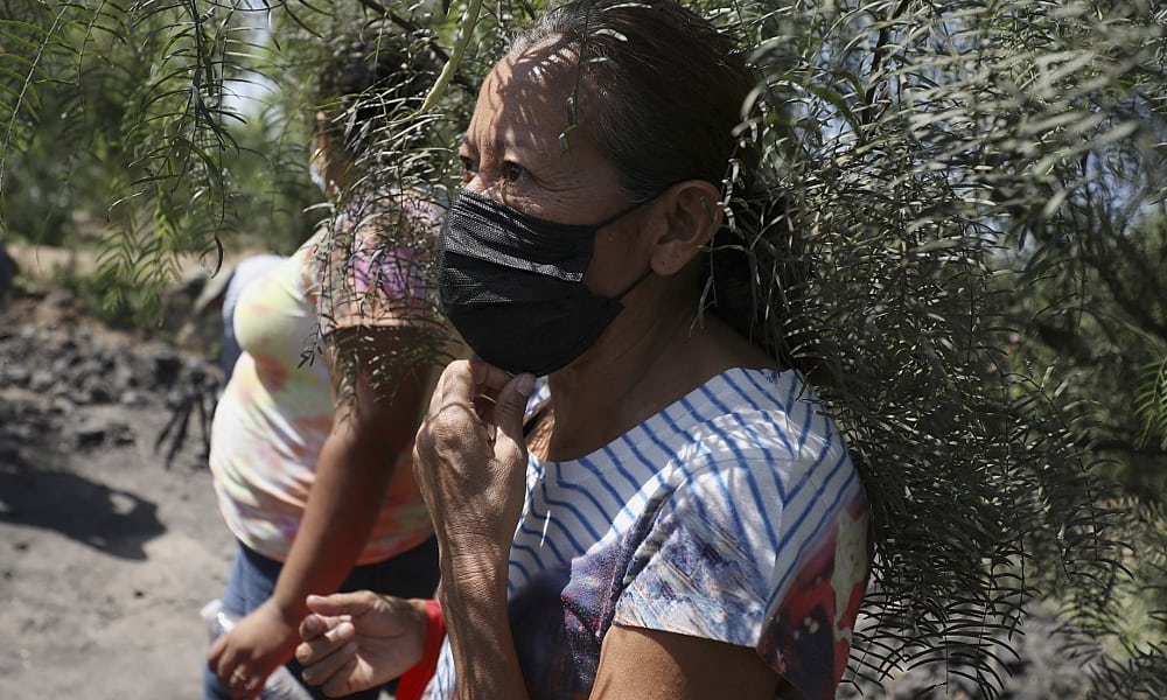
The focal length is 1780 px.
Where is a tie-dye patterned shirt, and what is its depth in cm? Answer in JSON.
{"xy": [301, 390], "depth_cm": 240.3}
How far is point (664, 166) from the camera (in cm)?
163.1
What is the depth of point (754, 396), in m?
1.600
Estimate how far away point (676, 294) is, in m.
1.733
